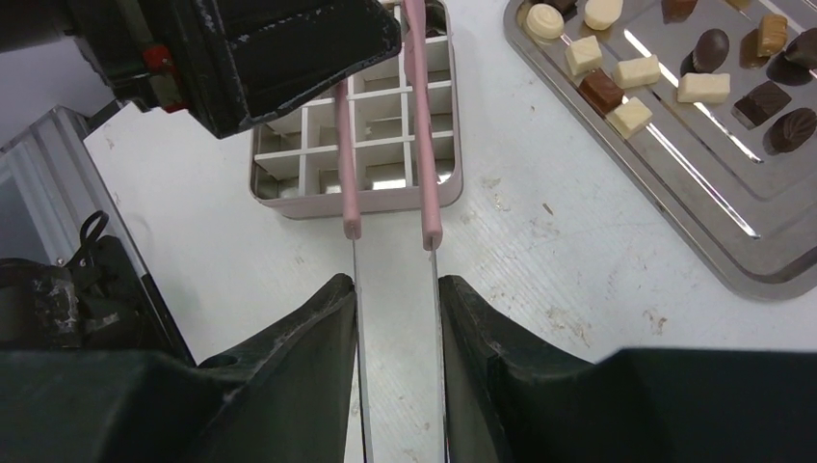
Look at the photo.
Operator: State the distance between the gripper fingertips and the tray near (733, 193). No need to be exact.
Robot: 34 cm
Operator: State the distance between the gripper fingertips and the chocolate near (599, 91). No need to be exact.
Robot: 31 cm
